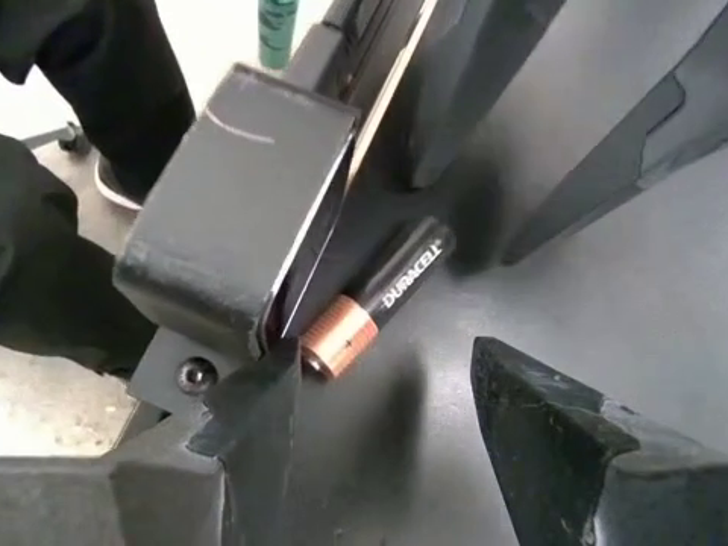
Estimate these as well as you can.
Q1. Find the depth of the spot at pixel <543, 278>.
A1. 6 inches

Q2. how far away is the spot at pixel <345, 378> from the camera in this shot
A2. 5 inches

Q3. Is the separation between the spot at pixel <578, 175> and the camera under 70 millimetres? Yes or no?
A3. no

